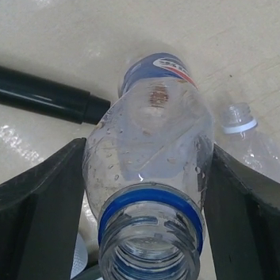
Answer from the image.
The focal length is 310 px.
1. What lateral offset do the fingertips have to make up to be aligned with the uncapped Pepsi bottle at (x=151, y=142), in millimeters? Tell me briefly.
I'd say 4 mm right.
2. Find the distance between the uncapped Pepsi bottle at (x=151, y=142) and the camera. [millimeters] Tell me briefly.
125 mm from the camera.
